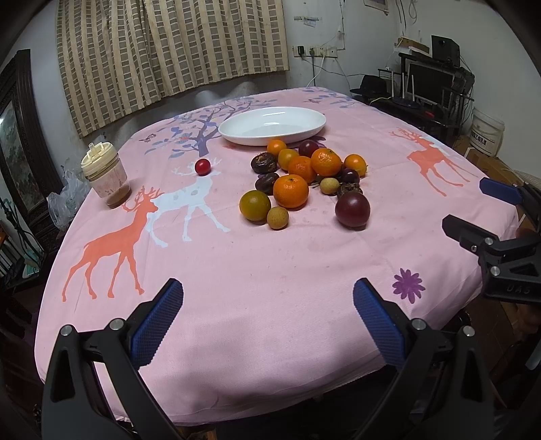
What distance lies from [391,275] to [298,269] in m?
0.091

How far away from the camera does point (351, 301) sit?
0.513 ft

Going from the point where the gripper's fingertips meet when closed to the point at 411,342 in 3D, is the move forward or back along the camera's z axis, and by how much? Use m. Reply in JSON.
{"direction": "back", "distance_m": 0.076}

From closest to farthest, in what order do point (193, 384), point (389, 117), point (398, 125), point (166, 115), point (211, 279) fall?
1. point (193, 384)
2. point (211, 279)
3. point (398, 125)
4. point (389, 117)
5. point (166, 115)

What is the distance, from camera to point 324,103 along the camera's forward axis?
2.043 ft

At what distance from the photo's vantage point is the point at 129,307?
185mm

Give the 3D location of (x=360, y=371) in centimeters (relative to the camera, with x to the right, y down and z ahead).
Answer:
(7.6, 12.3, 12.7)

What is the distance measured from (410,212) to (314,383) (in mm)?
228

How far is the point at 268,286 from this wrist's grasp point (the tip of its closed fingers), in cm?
5.8

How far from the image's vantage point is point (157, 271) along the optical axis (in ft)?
0.716

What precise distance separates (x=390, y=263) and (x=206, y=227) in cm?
21.8

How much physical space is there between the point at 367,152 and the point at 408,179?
106mm

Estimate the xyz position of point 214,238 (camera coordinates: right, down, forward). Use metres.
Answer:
(-0.064, 0.018, 0.245)

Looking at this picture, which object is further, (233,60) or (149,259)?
(233,60)

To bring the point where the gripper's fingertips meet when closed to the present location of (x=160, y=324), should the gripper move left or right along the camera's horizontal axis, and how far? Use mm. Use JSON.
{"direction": "left", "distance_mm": 49}

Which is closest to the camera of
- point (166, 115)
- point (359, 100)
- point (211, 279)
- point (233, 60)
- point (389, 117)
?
point (211, 279)

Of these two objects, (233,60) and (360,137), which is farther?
(233,60)

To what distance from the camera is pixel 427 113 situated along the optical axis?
0.783m

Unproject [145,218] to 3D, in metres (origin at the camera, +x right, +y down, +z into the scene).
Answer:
(-0.196, -0.008, 0.293)

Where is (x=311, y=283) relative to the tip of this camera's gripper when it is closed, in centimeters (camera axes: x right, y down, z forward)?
(4.0, 1.9, 4.7)

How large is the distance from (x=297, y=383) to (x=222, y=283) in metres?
0.117

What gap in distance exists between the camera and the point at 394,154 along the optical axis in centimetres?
33.6

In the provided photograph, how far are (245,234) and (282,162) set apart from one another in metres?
0.143

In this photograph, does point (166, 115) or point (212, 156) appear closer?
point (212, 156)

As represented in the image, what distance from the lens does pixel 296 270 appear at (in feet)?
0.634

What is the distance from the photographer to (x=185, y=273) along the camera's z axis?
212mm

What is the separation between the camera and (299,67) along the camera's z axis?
3.599ft
